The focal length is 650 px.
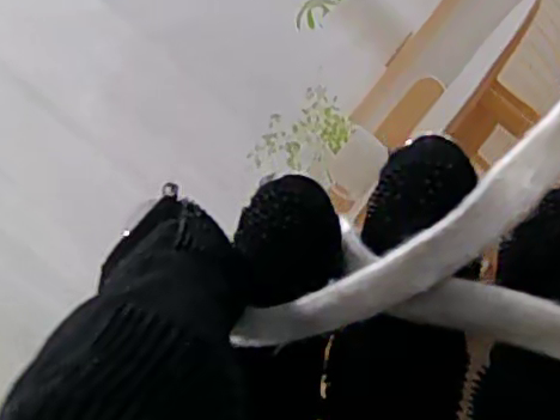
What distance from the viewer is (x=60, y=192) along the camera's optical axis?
44.0 centimetres

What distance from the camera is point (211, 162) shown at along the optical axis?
0.444 metres

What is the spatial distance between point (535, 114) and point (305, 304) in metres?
0.431

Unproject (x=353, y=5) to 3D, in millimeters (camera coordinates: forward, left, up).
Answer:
(445, -52, 143)

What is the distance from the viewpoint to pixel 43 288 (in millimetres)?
445

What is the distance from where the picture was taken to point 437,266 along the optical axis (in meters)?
0.091

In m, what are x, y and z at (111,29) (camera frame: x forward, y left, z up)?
(0.433, 0.108, 0.118)

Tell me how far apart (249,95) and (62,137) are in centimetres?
12.3

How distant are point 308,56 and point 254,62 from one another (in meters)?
0.037

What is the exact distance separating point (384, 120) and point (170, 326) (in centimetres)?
39.6

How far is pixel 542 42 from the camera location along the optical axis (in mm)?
472

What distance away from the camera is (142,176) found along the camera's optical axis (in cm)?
44.2

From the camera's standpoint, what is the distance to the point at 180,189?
17.49 inches

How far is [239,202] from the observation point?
0.446m

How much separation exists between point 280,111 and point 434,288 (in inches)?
14.15

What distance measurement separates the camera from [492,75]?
46.2cm

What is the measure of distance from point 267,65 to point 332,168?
0.083 m

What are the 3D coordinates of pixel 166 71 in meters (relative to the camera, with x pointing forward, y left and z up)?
(0.437, 0.073, 0.092)
